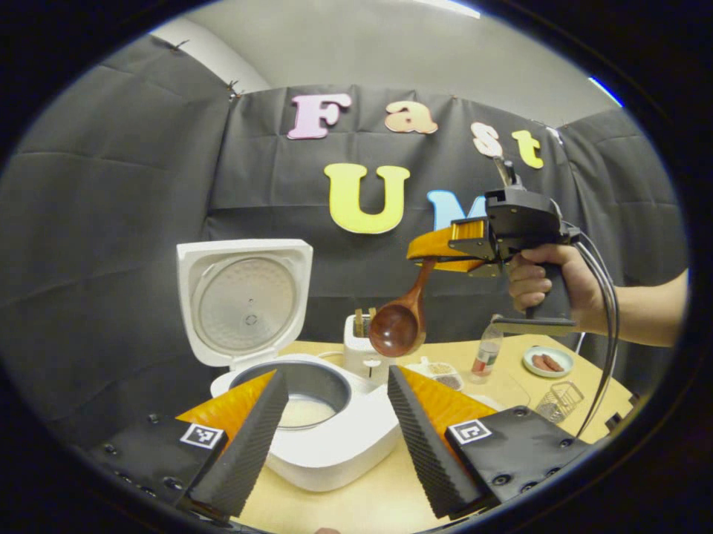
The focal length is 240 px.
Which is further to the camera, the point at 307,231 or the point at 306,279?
the point at 307,231

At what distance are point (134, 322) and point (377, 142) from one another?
1254 millimetres

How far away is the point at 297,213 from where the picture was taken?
926 mm

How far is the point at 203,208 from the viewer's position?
820 millimetres

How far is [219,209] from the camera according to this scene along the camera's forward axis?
34.78 inches

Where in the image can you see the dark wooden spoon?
[401,322]

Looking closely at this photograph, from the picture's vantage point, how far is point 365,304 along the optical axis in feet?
3.25

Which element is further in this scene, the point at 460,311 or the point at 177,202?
the point at 460,311

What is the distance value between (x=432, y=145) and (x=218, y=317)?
3.654 feet

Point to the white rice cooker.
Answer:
(330, 437)

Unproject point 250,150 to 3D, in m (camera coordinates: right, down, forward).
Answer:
(-0.467, -0.612, 0.884)

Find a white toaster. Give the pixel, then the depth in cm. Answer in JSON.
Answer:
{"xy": [362, 352], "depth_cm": 53.4}

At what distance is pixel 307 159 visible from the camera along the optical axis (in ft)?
3.00

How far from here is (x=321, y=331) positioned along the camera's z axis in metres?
0.99

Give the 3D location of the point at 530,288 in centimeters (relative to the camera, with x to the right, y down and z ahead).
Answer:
(19.4, 2.5, 20.9)

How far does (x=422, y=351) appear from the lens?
0.82 m

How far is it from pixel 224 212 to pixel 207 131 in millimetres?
466

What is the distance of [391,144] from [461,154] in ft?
1.14

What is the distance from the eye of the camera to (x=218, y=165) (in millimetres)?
865

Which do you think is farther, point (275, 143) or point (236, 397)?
point (275, 143)
